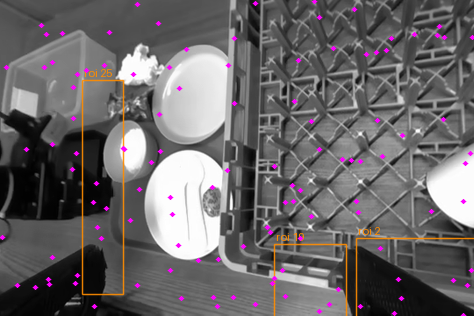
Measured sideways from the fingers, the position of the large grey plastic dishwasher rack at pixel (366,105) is 0.188 metres to the right.
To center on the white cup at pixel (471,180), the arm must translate right.
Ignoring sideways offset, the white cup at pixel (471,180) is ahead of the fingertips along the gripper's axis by 0.155 metres.
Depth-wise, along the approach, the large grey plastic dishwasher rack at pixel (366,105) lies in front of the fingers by 0.300 metres.
